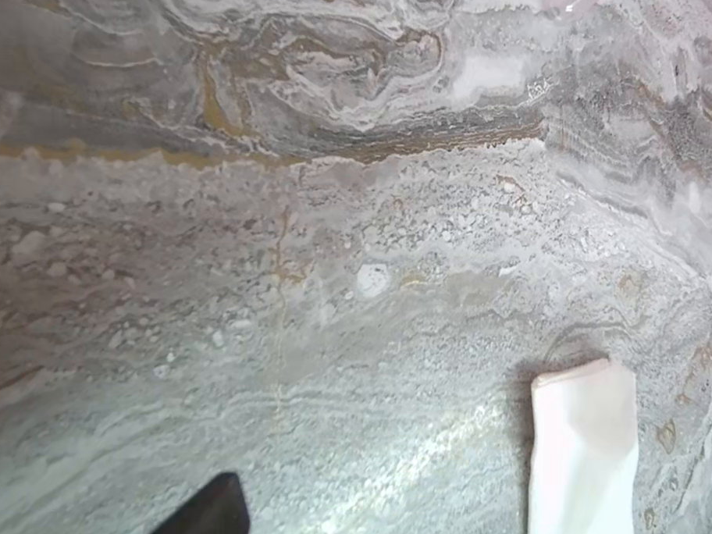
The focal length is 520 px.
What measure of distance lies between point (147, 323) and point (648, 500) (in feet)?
0.708

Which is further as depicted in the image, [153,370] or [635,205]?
[635,205]

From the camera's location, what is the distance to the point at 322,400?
0.557ft

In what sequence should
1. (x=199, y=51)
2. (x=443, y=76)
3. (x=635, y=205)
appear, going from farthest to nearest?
(x=635, y=205) → (x=443, y=76) → (x=199, y=51)

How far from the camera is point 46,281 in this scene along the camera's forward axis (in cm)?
14.5

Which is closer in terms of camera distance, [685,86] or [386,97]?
[386,97]

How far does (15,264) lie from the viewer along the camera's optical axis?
14.3 centimetres

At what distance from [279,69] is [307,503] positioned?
11.8 cm

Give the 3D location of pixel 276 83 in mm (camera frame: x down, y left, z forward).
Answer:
(-50, 21, 159)

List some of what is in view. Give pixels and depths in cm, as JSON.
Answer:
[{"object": "folded white wipe", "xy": [582, 474], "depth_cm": 20.2}]

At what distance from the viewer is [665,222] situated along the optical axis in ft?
0.736

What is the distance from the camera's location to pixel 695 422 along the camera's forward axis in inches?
9.39

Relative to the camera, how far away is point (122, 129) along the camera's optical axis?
0.148 m

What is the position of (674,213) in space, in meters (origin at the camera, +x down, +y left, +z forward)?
(-0.023, -0.154, 0.227)

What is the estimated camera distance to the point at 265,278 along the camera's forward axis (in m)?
0.162

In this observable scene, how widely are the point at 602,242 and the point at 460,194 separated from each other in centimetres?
7.5

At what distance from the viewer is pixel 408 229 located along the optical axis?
17.7cm

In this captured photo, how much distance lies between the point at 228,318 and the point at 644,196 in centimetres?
17.9
